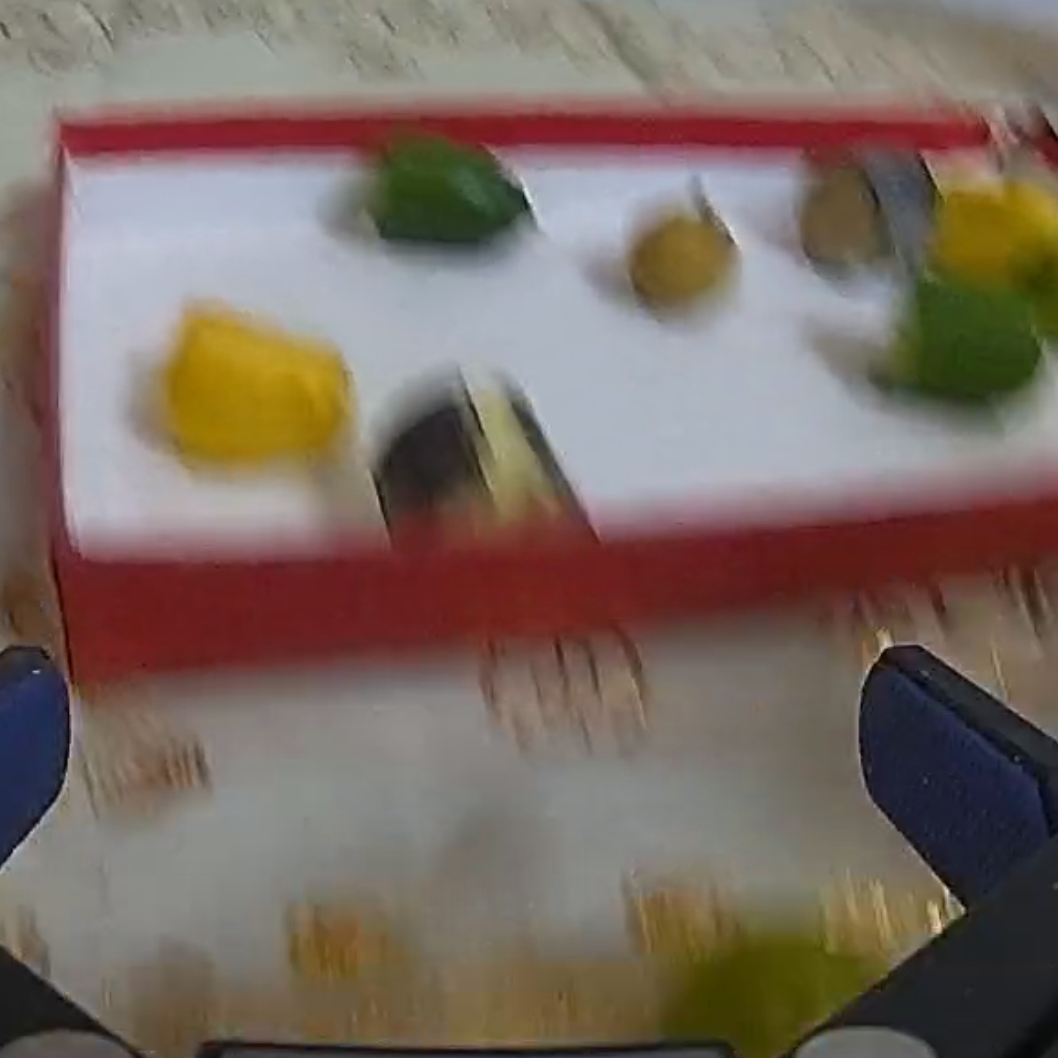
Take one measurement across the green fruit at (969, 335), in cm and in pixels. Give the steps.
Actual size: about 2.9 cm
Edges: (957, 401), (979, 288)
Size in the image = sqrt((979 - 957)^2 + (401 - 288)^2) = 115 px
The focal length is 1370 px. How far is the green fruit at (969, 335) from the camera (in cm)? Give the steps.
Distance from the camera = focal length * actual size / size in the image = 1370 * 2.9 / 115 = 34.5 cm
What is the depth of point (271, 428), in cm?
27.7
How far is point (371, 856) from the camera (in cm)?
20.6
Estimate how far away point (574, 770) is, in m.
0.227
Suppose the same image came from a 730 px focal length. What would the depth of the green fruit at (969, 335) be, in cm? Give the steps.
Distance from the camera = focal length * actual size / size in the image = 730 * 2.9 / 115 = 18.4 cm
